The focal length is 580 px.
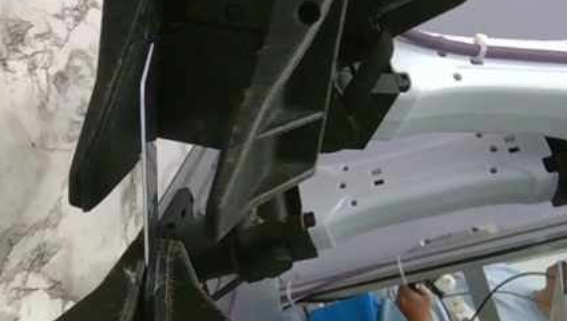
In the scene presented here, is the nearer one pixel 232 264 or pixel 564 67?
pixel 564 67

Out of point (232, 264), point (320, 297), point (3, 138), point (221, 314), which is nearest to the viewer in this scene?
point (221, 314)

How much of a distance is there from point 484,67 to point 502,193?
136mm

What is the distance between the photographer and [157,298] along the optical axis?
0.098m

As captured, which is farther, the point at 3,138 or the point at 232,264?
the point at 232,264

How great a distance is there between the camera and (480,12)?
72.8 cm

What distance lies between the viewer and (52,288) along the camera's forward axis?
1.233ft

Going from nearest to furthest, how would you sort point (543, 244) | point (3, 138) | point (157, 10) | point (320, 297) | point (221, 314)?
1. point (221, 314)
2. point (157, 10)
3. point (3, 138)
4. point (543, 244)
5. point (320, 297)

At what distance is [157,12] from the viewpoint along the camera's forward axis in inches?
8.17

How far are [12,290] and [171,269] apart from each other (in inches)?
10.79

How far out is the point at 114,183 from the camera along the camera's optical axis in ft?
0.616

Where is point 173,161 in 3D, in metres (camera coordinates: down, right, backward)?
(0.001, -0.129, -0.659)

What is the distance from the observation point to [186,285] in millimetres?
106

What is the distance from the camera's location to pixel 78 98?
19.21 inches

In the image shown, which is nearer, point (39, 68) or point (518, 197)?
point (39, 68)

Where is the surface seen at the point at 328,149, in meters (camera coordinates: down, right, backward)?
(-0.007, 0.025, -0.362)

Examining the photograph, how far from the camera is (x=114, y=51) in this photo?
189 mm

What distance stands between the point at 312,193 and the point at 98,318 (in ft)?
1.424

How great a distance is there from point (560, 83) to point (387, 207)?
15.9cm

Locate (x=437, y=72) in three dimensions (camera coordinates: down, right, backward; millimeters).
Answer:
(-53, 90, -374)

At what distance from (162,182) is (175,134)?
0.388 meters

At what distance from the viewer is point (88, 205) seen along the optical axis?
0.569 ft

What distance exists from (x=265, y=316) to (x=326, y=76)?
0.629 metres
